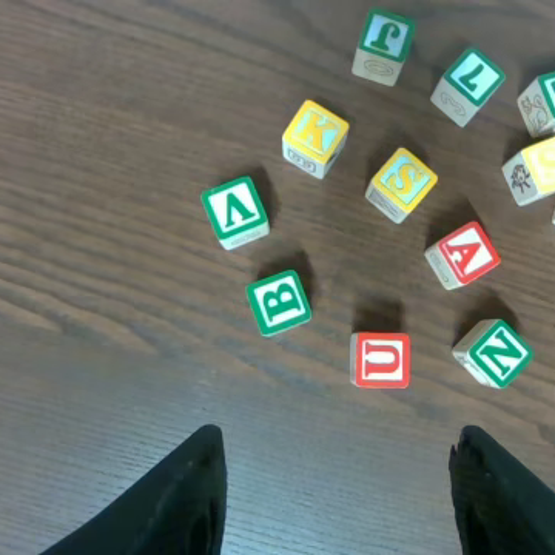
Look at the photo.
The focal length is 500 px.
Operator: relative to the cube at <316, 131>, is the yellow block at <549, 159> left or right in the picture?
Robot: Right.
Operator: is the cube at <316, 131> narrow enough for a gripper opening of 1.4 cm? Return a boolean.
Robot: False
